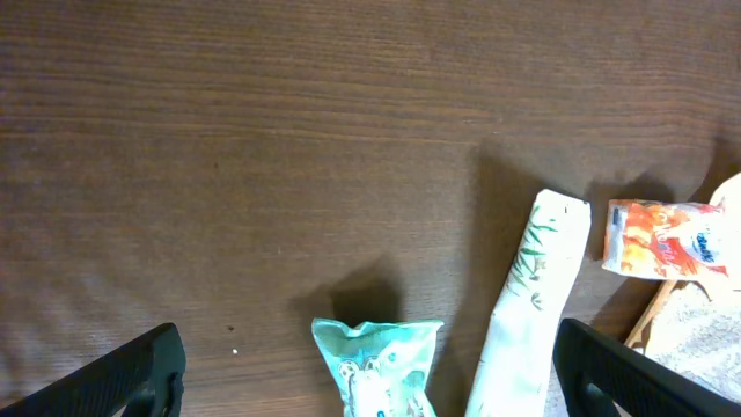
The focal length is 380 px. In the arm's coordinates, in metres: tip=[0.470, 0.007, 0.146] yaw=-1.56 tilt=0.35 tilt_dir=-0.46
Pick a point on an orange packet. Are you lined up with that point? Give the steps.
Orange packet: at (662, 236)
Spot straight below the gripper: (331, 227)
Error right in the image ≈ 0.227 m
Error up in the image ≈ -0.006 m
Image right, in the arm's axes = (cos(yaw), sin(yaw)) = (cos(-1.56), sin(-1.56)) = (0.011, -1.000)
Image up, in the arm's axes = (-sin(yaw), cos(yaw)) = (1.000, 0.011)
Move = error right × image right + error up × image up = 0.227 × (0.011, -1.000) + (-0.006) × (1.000, 0.011) = (-0.004, -0.227) m
Target = tip + move = (0.470, 0.007) + (-0.004, -0.227) = (0.466, -0.220) m
Distance to move = √((-0.004)² + (-0.227)²) = 0.227 m
Lined up (within 0.02 m)? 0.227 ≥ 0.02, so no
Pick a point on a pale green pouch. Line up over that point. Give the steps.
Pale green pouch: at (376, 355)
Spot straight below the gripper: (331, 227)
Error right in the image ≈ 0.025 m
Error up in the image ≈ -0.072 m
Image right, in the arm's axes = (cos(yaw), sin(yaw)) = (cos(-1.56), sin(-1.56)) = (0.011, -1.000)
Image up, in the arm's axes = (-sin(yaw), cos(yaw)) = (1.000, 0.011)
Move = error right × image right + error up × image up = 0.025 × (0.011, -1.000) + (-0.072) × (1.000, 0.011) = (-0.072, -0.026) m
Target = tip + move = (0.470, 0.007) + (-0.072, -0.026) = (0.398, -0.019) m
Distance to move = √((-0.072)² + (-0.026)²) = 0.077 m
Lined up before the move (within 0.02 m)? 0.077 ≥ 0.02, so no
